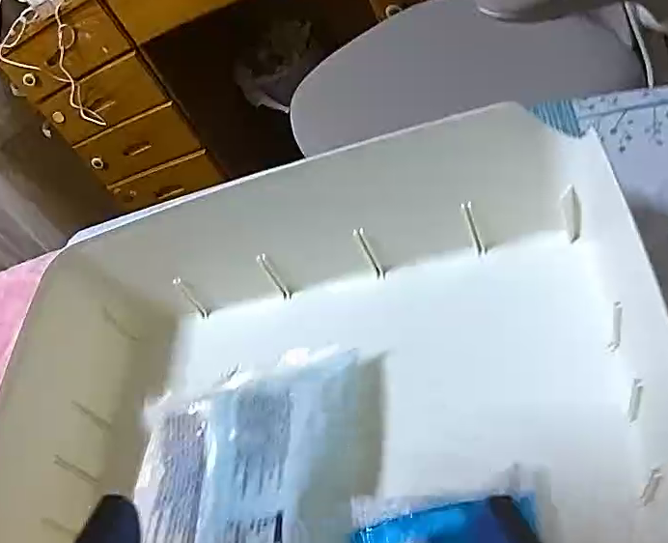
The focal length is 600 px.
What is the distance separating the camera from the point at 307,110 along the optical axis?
2.931 ft

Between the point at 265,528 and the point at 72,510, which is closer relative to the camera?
the point at 265,528

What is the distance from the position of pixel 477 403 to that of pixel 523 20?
0.347 metres

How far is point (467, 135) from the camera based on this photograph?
0.890ft

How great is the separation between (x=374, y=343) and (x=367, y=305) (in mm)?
26

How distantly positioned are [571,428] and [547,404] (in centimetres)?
1.7

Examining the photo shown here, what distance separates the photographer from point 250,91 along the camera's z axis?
4.997 feet

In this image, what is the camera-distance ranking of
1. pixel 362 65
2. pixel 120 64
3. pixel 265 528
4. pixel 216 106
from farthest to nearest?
1. pixel 216 106
2. pixel 120 64
3. pixel 362 65
4. pixel 265 528

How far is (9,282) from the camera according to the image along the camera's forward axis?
0.796m

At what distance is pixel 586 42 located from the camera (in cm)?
72.8

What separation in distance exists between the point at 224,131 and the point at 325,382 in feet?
4.217

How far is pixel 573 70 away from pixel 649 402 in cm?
62.6

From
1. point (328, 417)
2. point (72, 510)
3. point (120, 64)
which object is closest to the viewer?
point (328, 417)

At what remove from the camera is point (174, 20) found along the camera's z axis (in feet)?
3.675

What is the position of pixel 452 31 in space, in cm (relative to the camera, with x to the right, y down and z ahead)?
(18.3, -37.5, 85.6)

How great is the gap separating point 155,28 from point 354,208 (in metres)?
1.029

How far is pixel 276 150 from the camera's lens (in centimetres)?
166.0

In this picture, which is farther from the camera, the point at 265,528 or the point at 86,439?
the point at 86,439

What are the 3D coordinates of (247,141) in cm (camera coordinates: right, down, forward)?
(-22.6, -35.0, 155.0)

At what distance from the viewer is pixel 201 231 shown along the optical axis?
1.077ft

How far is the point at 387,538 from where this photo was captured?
0.217 meters

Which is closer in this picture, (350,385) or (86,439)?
(350,385)

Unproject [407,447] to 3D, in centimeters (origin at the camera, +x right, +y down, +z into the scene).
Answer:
(3.5, 8.1, 26.4)
